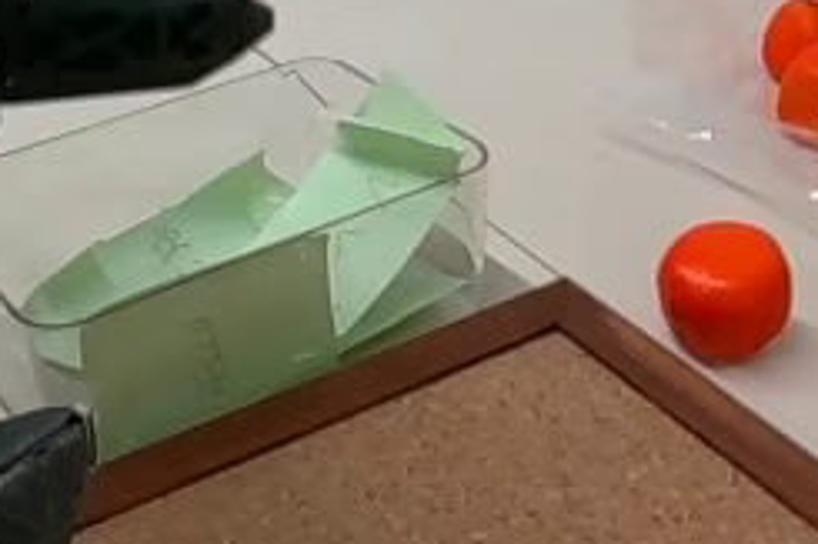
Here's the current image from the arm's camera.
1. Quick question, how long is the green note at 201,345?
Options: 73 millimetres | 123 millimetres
73 millimetres
